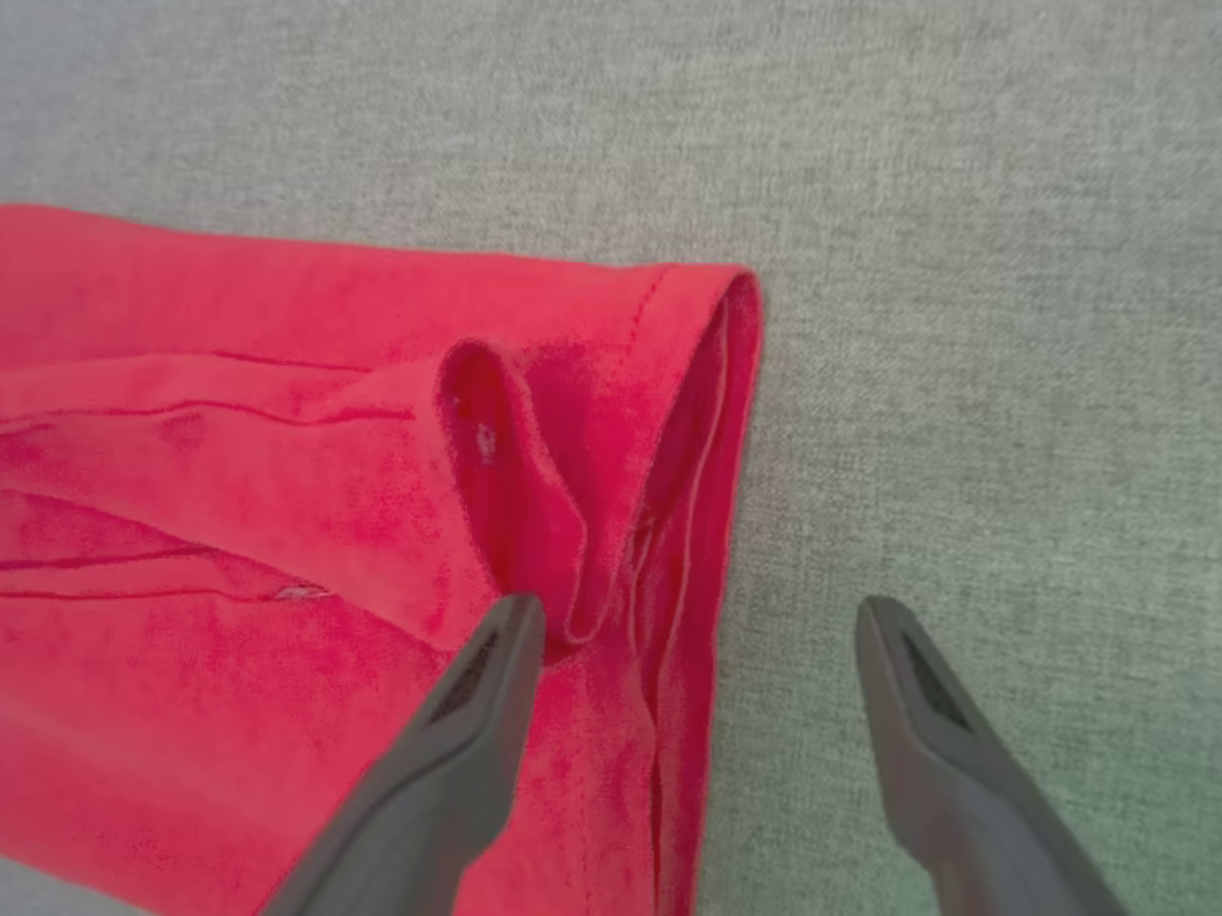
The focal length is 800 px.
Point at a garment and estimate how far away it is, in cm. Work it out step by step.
Pixel: (142, 435)
Opposite edges: (147, 908), (212, 235)
Size in pixels = √((212 - 147)² + (908 - 235)²) = 676 px
True size ≈ 13.9 cm
Depth = focal length × true size / size in pixels = 800 × 13.9 / 676 = 16.4 cm
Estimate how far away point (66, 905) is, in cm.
17.0
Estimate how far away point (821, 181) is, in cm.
14.0
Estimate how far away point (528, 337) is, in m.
0.124
